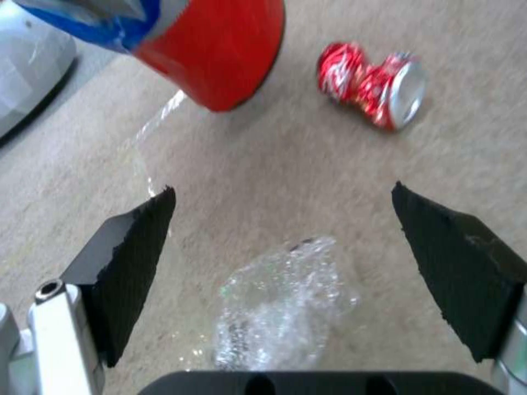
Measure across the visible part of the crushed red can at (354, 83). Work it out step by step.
True size ≈ 13.2 cm
Edge pixels: (317, 76), (423, 96)
Size in the image = √((423 - 317)² + (96 - 76)²) = 108 px
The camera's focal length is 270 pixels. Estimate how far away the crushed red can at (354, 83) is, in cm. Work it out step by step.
Depth = focal length · true size / size in the image = 270 · 13.2 / 108 = 33.0 cm
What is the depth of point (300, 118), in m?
0.391
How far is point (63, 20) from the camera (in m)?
0.239
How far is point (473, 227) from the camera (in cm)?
8.7
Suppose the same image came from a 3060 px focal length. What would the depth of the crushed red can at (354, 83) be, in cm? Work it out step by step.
Depth = focal length · true size / size in the image = 3060 · 13.2 / 108 = 374.0 cm
